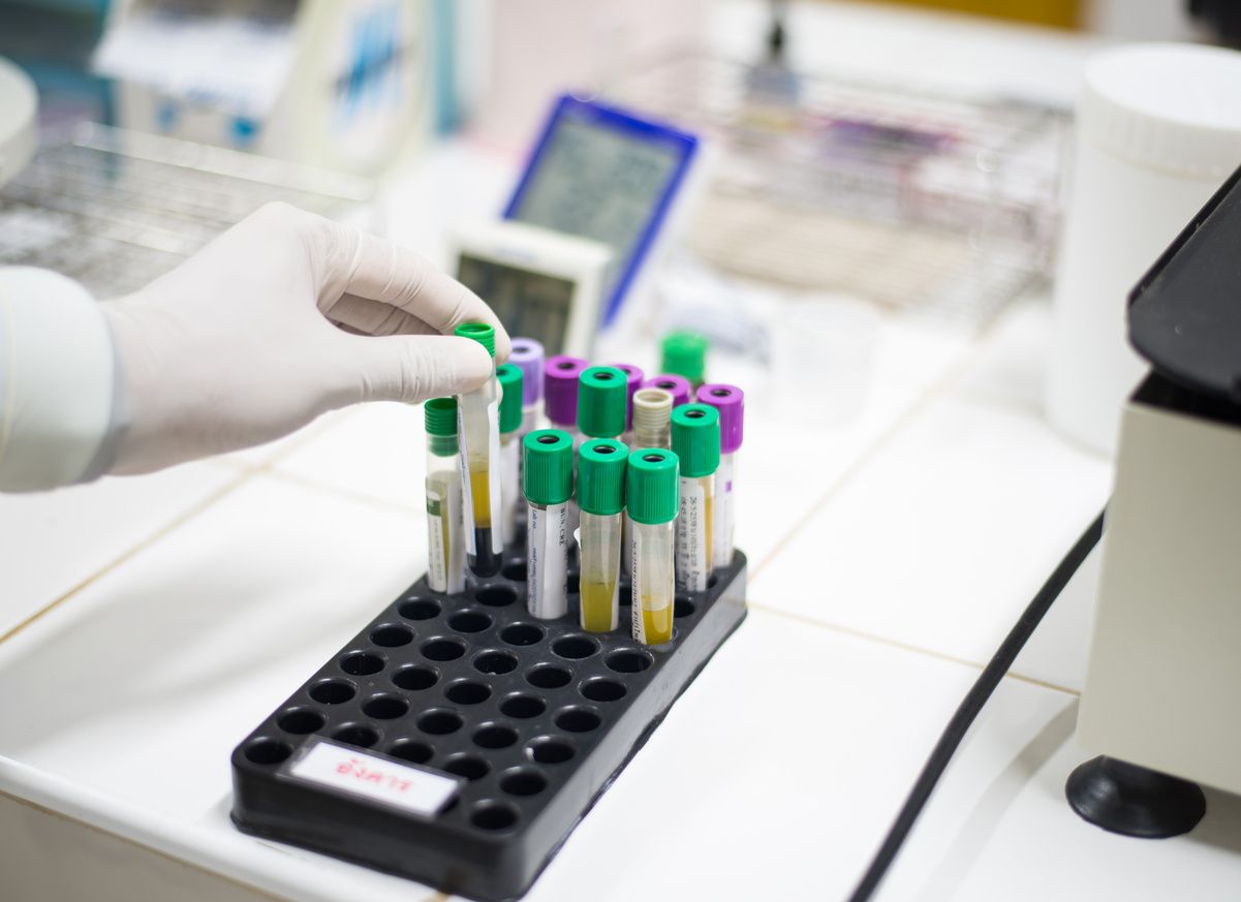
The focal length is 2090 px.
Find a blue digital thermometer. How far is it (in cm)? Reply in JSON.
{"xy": [606, 184], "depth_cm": 106.5}
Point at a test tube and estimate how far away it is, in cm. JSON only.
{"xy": [481, 462], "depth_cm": 79.6}
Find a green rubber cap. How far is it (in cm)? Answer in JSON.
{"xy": [548, 467], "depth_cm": 76.8}
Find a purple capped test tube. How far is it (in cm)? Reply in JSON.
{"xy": [726, 465], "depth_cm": 81.2}
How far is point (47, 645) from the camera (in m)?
0.819
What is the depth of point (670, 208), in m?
1.042
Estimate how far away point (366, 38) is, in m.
1.177
